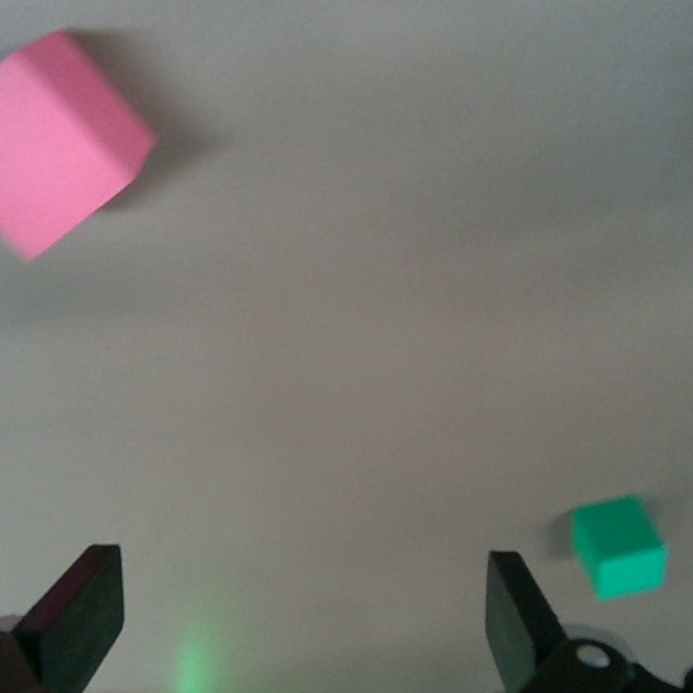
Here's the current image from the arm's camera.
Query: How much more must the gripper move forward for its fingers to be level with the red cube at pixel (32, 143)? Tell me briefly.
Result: 3 inches forward.
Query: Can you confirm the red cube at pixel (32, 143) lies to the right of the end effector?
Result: No.
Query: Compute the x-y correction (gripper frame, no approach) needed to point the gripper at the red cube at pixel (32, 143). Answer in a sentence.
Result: It's 4 inches left and 5 inches up.
